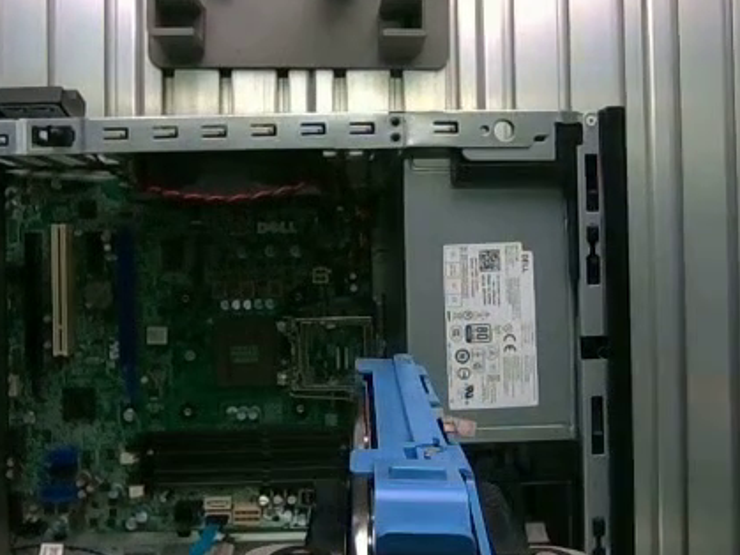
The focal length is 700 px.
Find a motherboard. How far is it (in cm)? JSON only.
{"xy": [191, 326], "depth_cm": 46.3}
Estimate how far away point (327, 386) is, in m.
0.458
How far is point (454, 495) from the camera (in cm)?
12.2
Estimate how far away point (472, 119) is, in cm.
31.6
